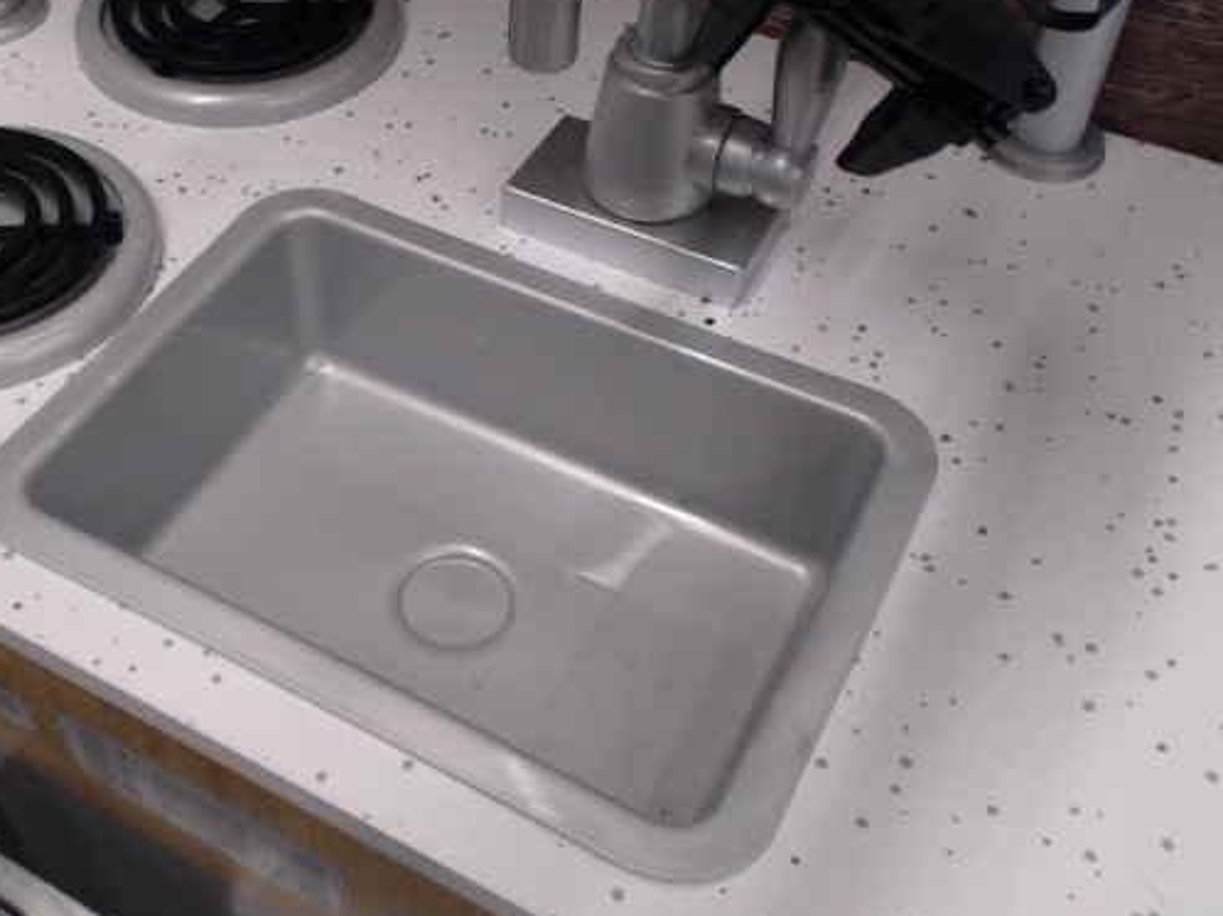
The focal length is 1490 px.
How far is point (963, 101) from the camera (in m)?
0.415
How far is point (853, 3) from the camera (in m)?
0.402
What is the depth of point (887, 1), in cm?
39.5
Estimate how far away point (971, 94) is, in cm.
41.3
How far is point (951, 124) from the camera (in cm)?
41.5
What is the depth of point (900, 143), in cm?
43.4
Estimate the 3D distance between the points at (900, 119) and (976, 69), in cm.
2.9
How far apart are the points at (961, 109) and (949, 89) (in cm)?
0.6
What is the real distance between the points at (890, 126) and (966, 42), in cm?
3.6
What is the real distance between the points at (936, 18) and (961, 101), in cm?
3.5
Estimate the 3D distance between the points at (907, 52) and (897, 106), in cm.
2.7
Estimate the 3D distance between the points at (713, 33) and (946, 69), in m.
0.068
